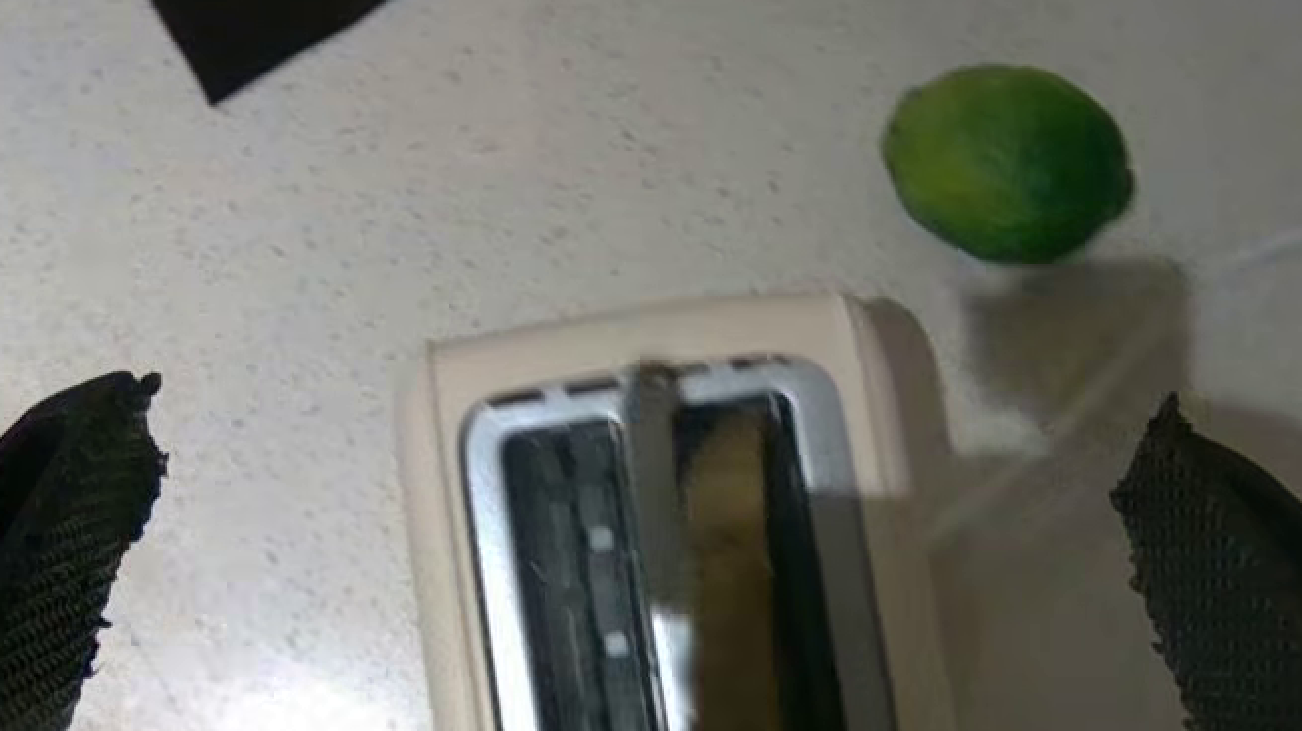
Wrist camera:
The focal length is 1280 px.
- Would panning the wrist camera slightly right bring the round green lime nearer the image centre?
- yes
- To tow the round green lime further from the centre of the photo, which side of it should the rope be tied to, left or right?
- right
